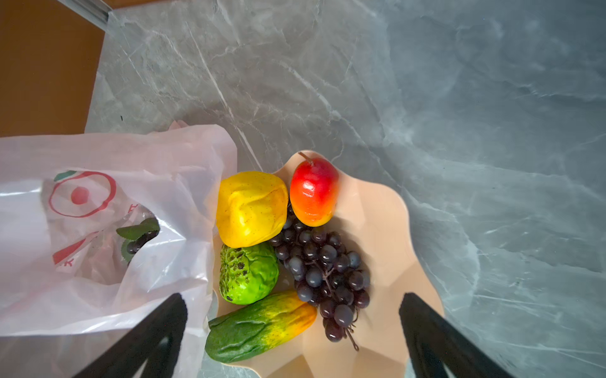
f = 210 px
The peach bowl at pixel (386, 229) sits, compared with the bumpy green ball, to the right in the photo.
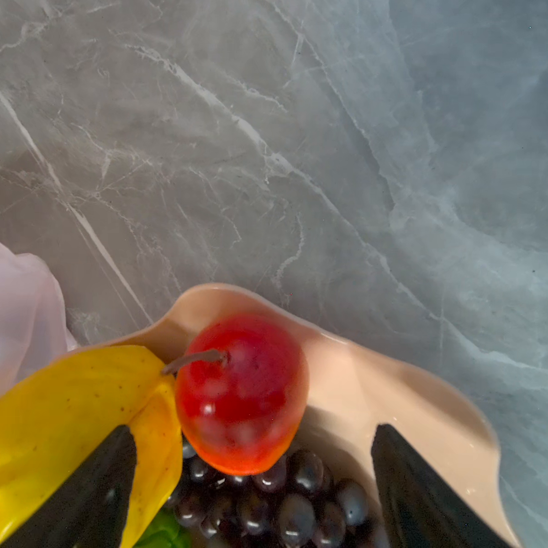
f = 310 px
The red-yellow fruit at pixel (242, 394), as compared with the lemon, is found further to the right in the image.
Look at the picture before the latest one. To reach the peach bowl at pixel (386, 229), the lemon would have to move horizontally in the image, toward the right.
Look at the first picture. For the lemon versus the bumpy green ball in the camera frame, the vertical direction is up.
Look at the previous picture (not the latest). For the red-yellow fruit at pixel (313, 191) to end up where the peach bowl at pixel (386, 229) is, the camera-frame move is 0.08 metres to the right, 0.04 metres down and 0.02 metres forward.
